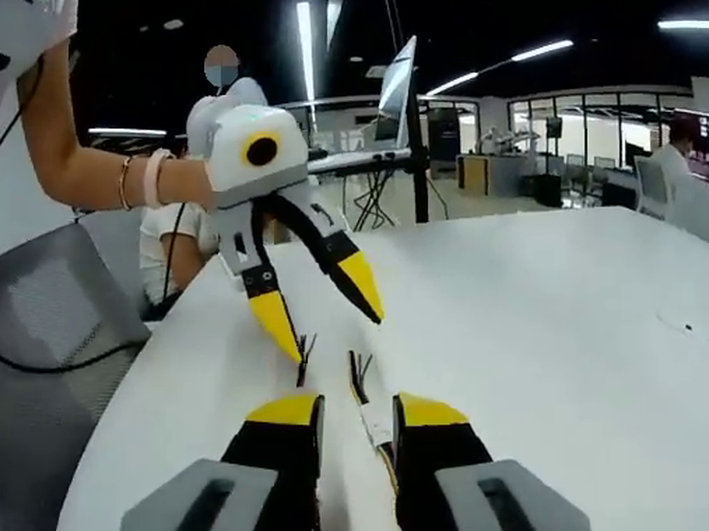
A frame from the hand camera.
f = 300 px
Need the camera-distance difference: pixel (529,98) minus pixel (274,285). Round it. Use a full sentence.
The additional distance from the camera to pixel (529,98), beyond pixel (274,285), is 4.4 metres.
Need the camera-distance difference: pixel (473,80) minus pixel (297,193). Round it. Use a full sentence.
The additional distance from the camera to pixel (473,80), beyond pixel (297,193), is 4.4 metres.
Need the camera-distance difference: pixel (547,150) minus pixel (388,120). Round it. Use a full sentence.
The additional distance from the camera to pixel (547,150), beyond pixel (388,120), is 3.4 metres.
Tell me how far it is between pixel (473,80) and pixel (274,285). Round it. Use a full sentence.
The distance of pixel (473,80) from pixel (274,285) is about 6.3 metres.
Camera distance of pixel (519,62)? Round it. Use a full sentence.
In camera coordinates, pixel (519,62) has a depth of 3.6 metres.
